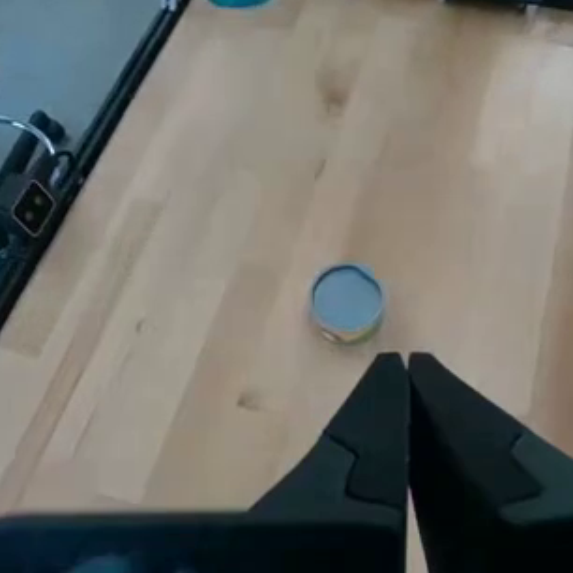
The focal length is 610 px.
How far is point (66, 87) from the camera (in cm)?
178.7
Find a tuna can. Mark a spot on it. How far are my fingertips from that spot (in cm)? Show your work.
Where the fingertips would meet: pixel (401, 385), depth ≈ 10.9 cm
Tuna can: pixel (347, 287), depth ≈ 52.7 cm
Ahead = object depth - fingertip depth = 52.7 - 10.9 = 41.8 cm
Right of the fingertips ≈ -0.6 cm
Down from the fingertips ≈ -1.4 cm
Distance = √(ahead² + right² + down²) = √(41.8² + (-0.6)² + (-1.4)²) = 41.8 cm
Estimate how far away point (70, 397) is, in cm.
52.1
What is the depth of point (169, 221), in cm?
59.8
